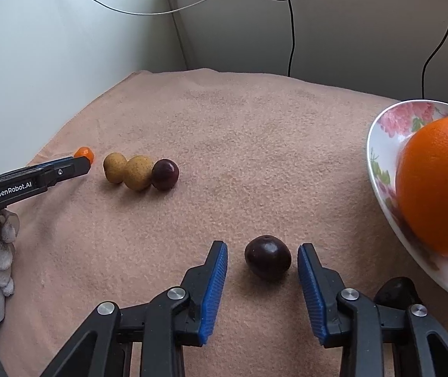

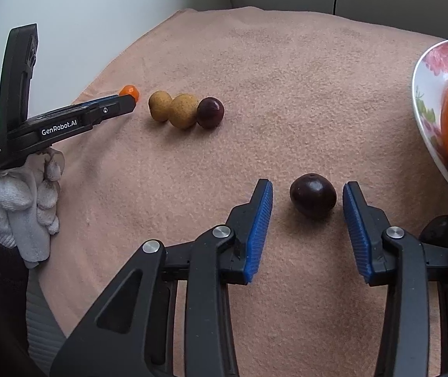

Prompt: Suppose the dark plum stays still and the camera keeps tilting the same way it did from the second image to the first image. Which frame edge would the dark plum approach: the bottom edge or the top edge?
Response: the bottom edge

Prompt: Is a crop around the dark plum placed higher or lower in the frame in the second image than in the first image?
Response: higher

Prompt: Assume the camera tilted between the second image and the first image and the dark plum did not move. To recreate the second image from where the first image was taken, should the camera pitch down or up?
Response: down

